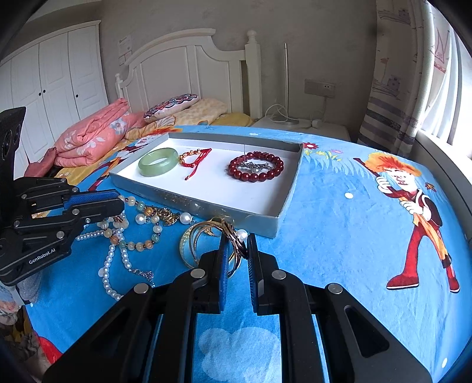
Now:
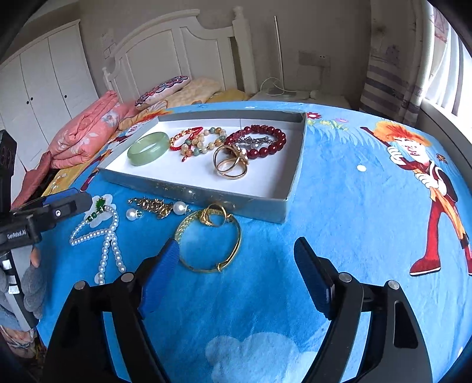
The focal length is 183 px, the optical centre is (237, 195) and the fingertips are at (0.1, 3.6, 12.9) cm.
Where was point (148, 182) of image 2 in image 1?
[158, 192]
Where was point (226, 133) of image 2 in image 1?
[230, 156]
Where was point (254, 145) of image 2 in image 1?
[255, 169]
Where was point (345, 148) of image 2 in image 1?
[336, 177]
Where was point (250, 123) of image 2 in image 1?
[253, 149]
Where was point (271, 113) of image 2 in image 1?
[272, 141]
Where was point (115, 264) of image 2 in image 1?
[121, 261]
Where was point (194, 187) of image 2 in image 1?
[200, 201]
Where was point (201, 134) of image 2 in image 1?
[209, 155]
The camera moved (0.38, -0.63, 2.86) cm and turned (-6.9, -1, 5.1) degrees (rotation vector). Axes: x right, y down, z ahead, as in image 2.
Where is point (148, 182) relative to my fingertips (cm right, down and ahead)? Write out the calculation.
Match in image 1: (158, 192)
Lens distortion: too large to triangulate
Depth by eye ≈ 18.4 cm
Right of the camera ≈ -9.9 cm
Down from the camera ≈ -1.4 cm
Offset = (right, down, depth) - fingertips = (-9.9, -1.4, 18.4) - (0.1, 3.6, 12.9) = (-10.0, -5.0, 5.5) cm
Would closing now pinch that exact spot? no
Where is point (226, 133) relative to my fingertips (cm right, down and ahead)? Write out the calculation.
Match in image 1: (230, 156)
Lens distortion: small
Corrected for the turn = (230, 156) rotated by (6.9, 1, -5.1) degrees = (228, 133)
Disparity in x = 228 - 226 = 2 px, too small to triangulate
Depth by eye ≈ 26.3 cm
Right of the camera ≈ -1.7 cm
Down from the camera ≈ -9.3 cm
Offset = (right, down, depth) - fingertips = (-1.7, -9.3, 26.3) - (0.1, 3.6, 12.9) = (-1.8, -12.9, 13.4) cm
Would closing now pinch that exact spot? no
